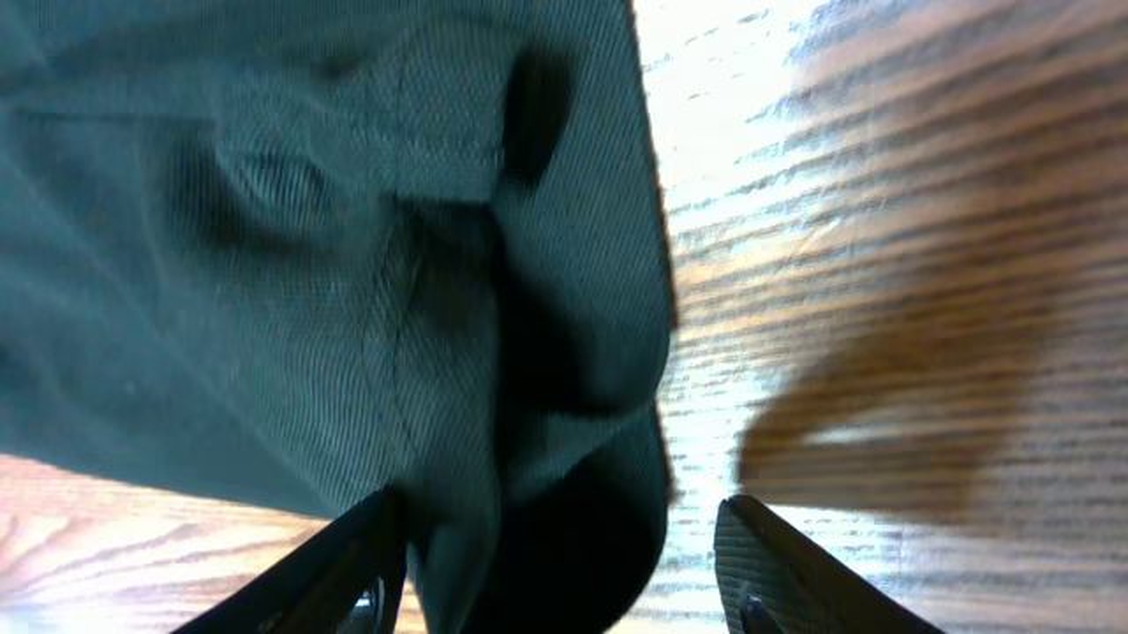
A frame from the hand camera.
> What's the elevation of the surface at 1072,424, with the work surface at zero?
0.0 cm
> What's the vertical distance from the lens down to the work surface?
8.8 cm
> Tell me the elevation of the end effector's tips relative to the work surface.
2.2 cm
